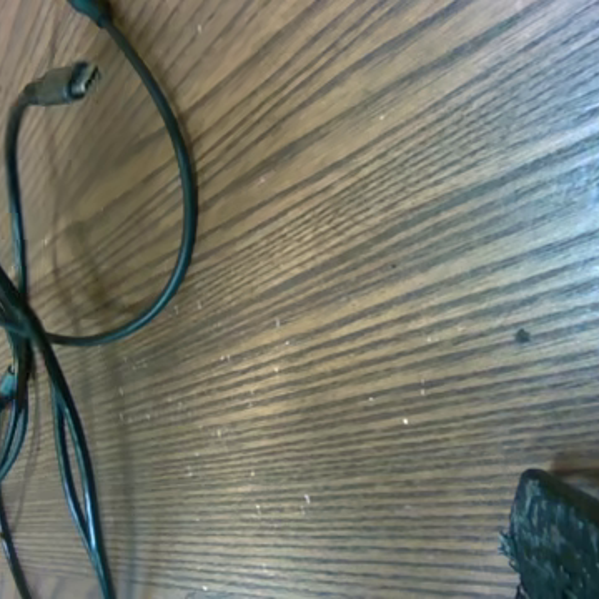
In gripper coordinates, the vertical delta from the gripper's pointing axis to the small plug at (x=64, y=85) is 5.8 cm up.
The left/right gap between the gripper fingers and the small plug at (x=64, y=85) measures 8.0 cm to the left.
